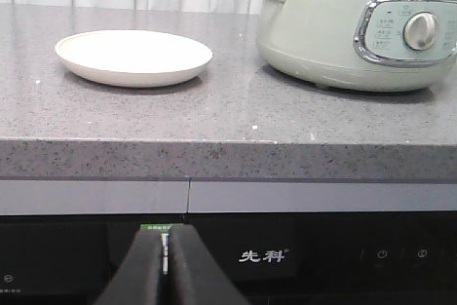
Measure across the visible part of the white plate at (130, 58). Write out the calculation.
Physical size ≈ 18.1 cm
Edges: (61, 58), (210, 58)
Apparent size = 210 − 61 = 149 px
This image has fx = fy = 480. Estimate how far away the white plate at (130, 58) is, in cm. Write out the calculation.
Depth = focal length × physical size ÷ apparent size = 480 × 18.1 ÷ 149 = 58.3 cm
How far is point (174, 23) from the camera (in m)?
0.898
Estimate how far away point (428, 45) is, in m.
0.513
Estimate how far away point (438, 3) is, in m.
0.506
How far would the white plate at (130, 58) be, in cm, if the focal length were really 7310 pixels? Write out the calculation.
Depth = focal length × physical size ÷ apparent size = 7310 × 18.1 ÷ 149 = 888.0 cm
